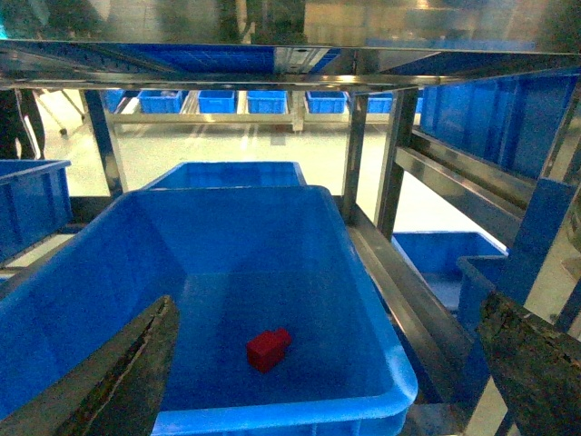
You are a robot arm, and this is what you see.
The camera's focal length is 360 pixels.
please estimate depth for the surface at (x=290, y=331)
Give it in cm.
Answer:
Around 53.0 cm
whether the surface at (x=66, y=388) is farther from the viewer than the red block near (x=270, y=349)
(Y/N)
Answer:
N
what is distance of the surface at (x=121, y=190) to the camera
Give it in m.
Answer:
Around 1.030 m
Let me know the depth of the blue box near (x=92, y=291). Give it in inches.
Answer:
Around 17.6 in
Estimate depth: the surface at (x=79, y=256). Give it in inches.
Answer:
Around 16.7 in
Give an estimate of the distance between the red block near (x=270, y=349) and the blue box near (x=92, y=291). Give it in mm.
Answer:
Around 230 mm
